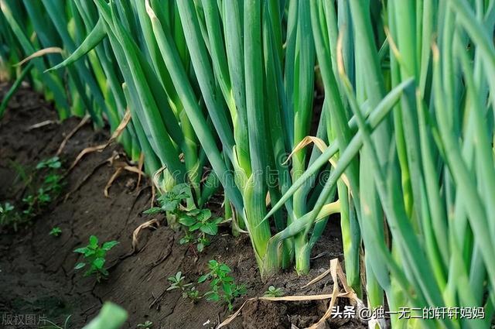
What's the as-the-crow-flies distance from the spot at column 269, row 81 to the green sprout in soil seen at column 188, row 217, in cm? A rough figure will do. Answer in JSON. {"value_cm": 21}
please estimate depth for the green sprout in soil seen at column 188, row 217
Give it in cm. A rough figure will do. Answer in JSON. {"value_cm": 116}
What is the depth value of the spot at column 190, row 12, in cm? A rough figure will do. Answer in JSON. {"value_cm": 105}
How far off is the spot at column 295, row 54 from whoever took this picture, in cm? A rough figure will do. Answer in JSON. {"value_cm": 103}
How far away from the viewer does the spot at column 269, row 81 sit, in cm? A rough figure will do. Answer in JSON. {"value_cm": 104}
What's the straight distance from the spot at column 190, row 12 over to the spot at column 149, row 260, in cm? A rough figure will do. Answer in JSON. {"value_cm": 32}
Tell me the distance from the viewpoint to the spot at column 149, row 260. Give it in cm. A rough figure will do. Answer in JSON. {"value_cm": 122}
